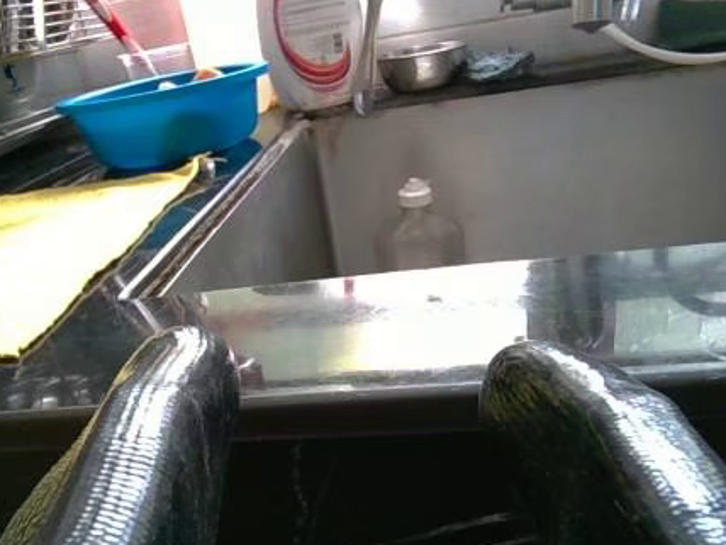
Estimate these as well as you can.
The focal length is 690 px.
In this image, is the steel bowl narrower than 20 mm?
Answer: no
What is the real-world size of the steel bowl at its longest?
Answer: 78 mm
